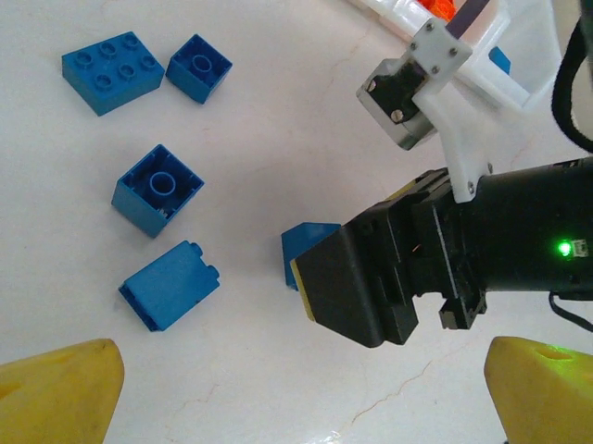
Which side should I shove the blue brick seen at column 153, row 191 from, right or left, so it slides out of the frame across the more distant side edge?
left
Sliding the blue lego seen at column 112, row 71 straight sideways out of the frame, which way is the longer trip, right or left?
right
